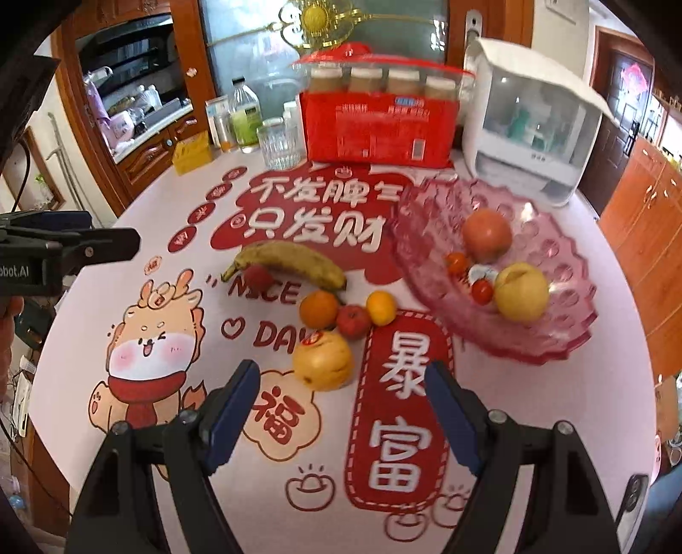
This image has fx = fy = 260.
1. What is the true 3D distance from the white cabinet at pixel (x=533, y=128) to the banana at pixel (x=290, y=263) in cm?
48.2 cm.
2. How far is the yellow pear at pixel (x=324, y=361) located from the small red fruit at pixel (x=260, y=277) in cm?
13.5 cm.
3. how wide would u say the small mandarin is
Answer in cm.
3.1 cm.
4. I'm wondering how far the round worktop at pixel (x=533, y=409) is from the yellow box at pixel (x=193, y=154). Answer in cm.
80.4 cm.
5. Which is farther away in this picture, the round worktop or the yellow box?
The yellow box.
